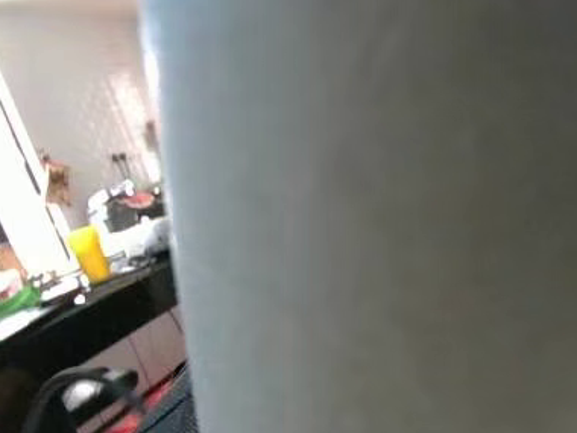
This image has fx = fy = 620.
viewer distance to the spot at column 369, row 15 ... 4.0 cm
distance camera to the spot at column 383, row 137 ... 4.1 cm
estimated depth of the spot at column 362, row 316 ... 4.6 cm
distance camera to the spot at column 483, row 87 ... 3.8 cm
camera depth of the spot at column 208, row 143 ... 4.9 cm
